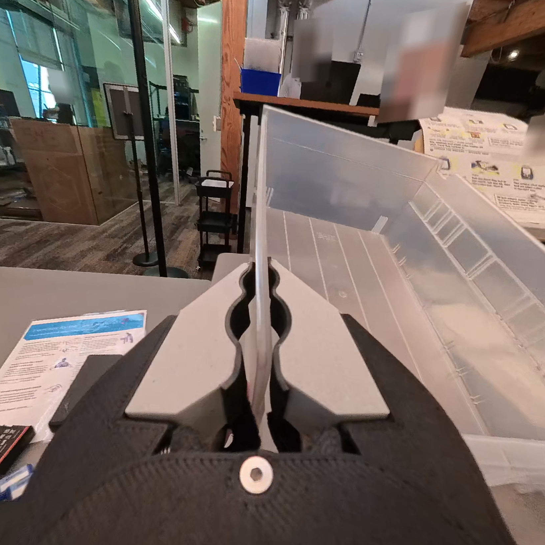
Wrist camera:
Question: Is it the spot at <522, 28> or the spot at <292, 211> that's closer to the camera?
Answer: The spot at <292, 211>.

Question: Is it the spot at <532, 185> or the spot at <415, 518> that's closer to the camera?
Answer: The spot at <415, 518>.

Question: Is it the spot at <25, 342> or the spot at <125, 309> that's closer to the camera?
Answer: The spot at <25, 342>.

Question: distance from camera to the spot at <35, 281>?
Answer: 25.1 inches.

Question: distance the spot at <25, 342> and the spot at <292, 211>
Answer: 21.1 inches.

